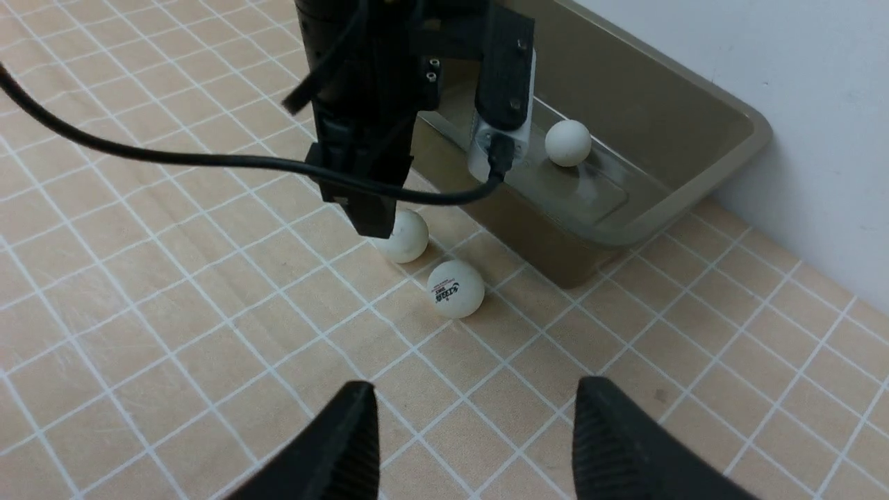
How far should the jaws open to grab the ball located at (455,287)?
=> The width across the ball located at (455,287) works out to 3.7 centimeters.
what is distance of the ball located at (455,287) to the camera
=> The ball located at (455,287) sits 42.1 centimeters from the camera.
